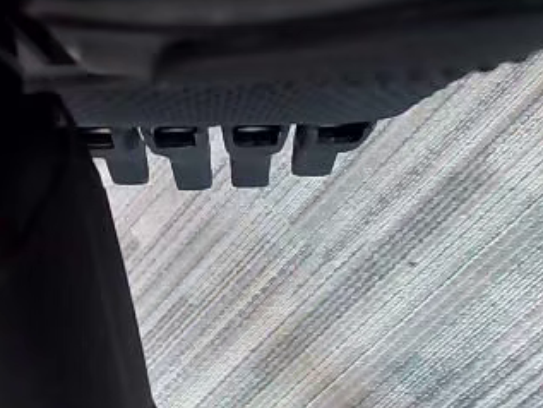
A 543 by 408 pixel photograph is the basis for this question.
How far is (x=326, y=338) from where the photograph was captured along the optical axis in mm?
561

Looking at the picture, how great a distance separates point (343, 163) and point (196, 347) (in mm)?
267

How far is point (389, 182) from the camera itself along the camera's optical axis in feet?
1.863

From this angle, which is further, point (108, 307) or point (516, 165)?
point (516, 165)

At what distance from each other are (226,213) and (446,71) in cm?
54.2

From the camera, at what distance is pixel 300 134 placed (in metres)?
0.116

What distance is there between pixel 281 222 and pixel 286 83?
0.527m

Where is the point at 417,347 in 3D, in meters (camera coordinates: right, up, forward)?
(0.147, -0.147, 0.543)

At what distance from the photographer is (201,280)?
59.7 centimetres

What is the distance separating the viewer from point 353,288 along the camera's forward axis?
1.842 feet

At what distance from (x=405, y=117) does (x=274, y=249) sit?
19.3 cm

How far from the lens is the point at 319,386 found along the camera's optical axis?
55.6 centimetres

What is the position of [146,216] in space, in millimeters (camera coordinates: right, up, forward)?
(-155, -16, 624)

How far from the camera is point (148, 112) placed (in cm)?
6.4

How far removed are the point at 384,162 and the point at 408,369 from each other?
216 millimetres

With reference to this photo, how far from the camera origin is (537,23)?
0.057 meters

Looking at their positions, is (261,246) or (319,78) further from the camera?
(261,246)

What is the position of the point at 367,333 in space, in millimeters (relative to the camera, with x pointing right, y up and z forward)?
(99, -137, 553)

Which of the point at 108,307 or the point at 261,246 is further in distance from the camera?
the point at 261,246

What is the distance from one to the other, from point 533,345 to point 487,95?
0.812ft

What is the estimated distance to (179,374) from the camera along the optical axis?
59.0cm
